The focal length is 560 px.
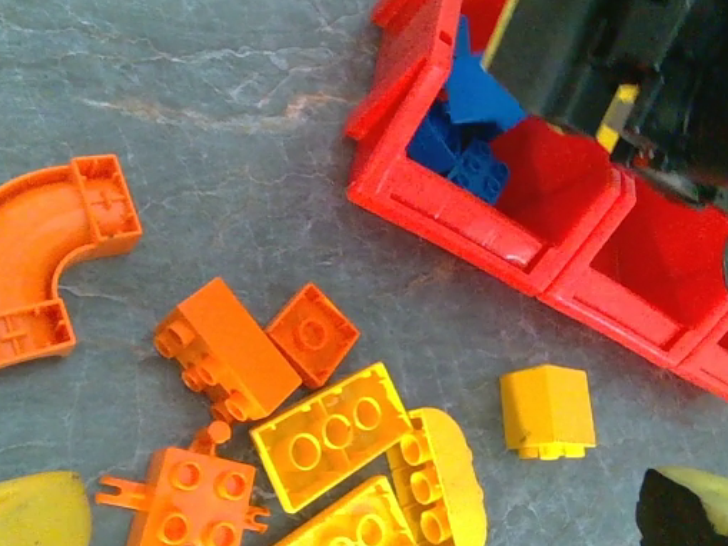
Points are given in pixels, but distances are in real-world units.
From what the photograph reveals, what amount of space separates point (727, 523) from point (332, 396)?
16.0cm

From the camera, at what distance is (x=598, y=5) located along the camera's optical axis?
0.619 ft

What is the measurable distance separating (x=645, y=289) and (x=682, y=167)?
0.206 metres

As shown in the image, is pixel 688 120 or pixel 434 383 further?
pixel 434 383

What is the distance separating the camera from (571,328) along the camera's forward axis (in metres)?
0.352

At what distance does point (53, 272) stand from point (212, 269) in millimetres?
61

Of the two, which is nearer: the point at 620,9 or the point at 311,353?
the point at 620,9

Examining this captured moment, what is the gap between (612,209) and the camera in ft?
0.919

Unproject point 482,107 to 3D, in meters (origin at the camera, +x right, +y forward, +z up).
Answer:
(0.060, 0.287, 0.083)

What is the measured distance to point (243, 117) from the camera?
263 mm

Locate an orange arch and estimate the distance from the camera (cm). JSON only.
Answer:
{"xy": [7, 253], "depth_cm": 17.7}

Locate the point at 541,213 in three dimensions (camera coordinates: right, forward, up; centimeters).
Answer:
(9.5, 30.6, 3.2)

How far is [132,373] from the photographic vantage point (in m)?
0.197

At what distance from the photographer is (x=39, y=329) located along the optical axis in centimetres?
17.3

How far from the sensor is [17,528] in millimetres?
76

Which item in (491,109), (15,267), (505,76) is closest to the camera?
(15,267)

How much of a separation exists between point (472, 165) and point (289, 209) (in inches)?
4.27

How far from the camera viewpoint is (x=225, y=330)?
189mm
